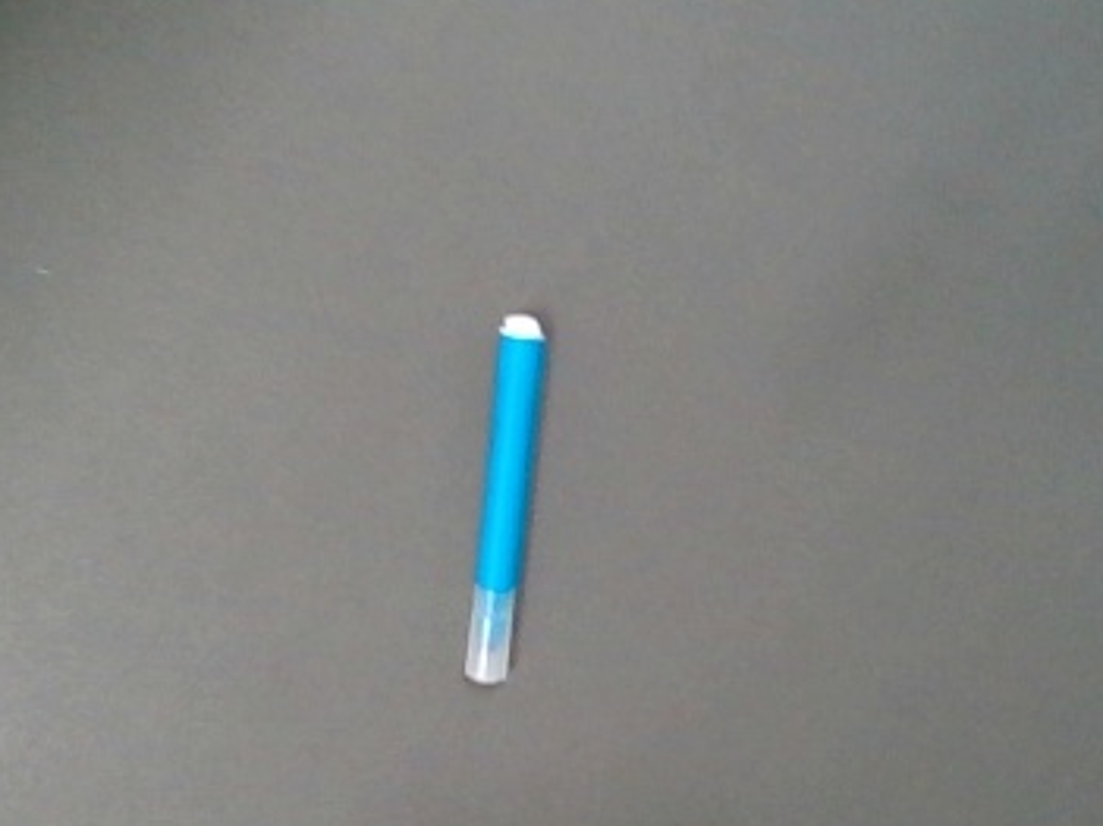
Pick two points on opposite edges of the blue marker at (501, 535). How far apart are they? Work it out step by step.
True span: about 13.7 cm
Endpoints: (485, 684), (525, 315)
Span in the image = sqrt((525 - 485)^2 + (684 - 315)^2) = 371 px
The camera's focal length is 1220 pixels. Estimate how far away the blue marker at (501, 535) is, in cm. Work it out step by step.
Distance from the camera = focal length * true span / span in the image = 1220 * 13.7 / 371 = 45.1 cm
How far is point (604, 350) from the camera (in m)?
0.437
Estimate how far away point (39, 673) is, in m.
0.463
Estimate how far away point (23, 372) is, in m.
0.440
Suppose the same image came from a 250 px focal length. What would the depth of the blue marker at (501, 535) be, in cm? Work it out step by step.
Distance from the camera = focal length * true span / span in the image = 250 * 13.7 / 371 = 9.2 cm
